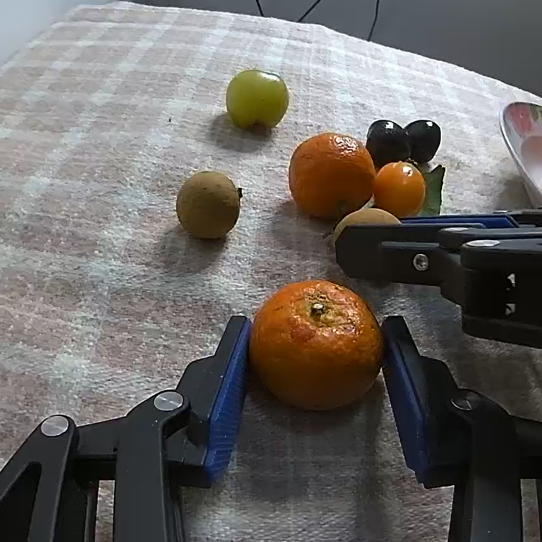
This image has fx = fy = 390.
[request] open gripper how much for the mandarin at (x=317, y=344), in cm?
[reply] approximately 3.6cm
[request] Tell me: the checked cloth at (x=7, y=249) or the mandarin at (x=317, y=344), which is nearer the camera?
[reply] the mandarin
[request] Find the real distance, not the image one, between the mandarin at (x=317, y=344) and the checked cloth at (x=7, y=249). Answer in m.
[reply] approximately 0.123m
